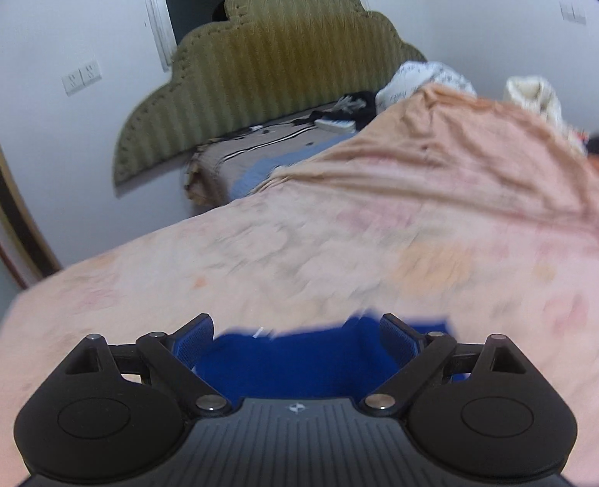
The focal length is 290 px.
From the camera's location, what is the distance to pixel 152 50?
91.3 centimetres

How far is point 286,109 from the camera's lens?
51.40 inches

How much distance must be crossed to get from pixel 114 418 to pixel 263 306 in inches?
10.93

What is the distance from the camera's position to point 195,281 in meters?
0.382

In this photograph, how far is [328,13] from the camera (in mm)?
1150

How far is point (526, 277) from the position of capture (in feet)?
0.846

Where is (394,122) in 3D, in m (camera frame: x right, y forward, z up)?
(0.222, 0.614, 0.284)

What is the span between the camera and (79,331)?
0.330 m

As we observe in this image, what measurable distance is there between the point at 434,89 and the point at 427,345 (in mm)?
674

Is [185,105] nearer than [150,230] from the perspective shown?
Yes

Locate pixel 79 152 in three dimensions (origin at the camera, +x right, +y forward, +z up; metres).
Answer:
(-0.934, 0.920, 0.393)

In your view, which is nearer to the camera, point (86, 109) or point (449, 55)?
point (86, 109)

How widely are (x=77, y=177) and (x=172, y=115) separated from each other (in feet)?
1.658

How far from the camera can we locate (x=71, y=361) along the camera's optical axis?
66 mm

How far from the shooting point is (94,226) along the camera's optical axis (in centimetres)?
108.3

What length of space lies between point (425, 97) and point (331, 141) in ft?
1.296

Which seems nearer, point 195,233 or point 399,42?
point 195,233
